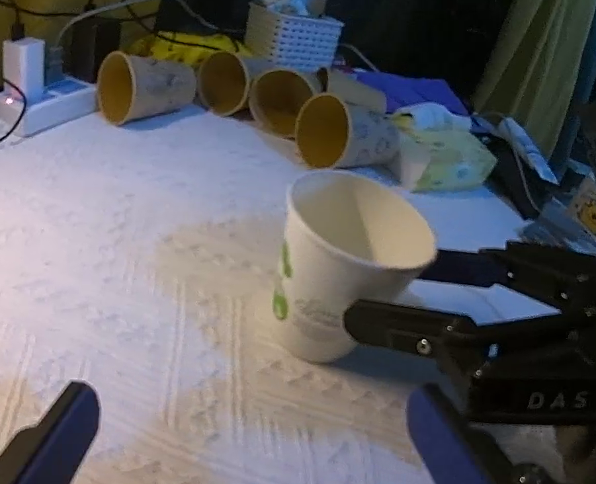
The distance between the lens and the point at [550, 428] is 22 centimetres.
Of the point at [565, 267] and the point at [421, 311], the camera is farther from the point at [565, 267].
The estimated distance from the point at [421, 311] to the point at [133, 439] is 13 centimetres.
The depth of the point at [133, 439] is 15 centimetres.
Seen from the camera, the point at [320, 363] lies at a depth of 21 centimetres.
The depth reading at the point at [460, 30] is 96 centimetres.
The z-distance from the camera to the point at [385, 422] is 19 centimetres.
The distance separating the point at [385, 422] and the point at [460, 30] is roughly 111 centimetres.
